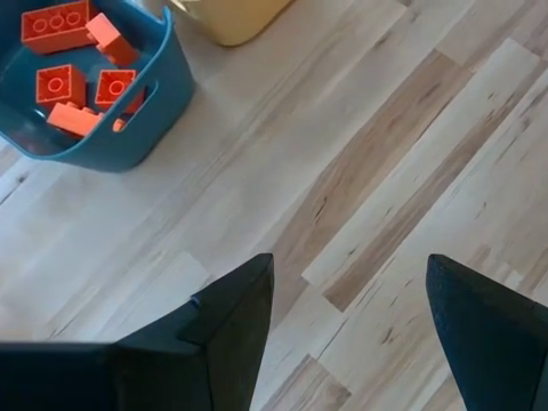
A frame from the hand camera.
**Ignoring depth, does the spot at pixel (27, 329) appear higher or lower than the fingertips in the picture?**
lower

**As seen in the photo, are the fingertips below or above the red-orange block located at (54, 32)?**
below

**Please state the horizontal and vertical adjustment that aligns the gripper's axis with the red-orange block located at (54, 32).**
left: 26.4cm, up: 9.4cm

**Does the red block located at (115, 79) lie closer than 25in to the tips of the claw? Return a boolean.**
true

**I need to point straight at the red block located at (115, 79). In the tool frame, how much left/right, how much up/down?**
left: 19.8cm, up: 5.2cm

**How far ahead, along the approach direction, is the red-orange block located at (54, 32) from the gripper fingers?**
28.3cm

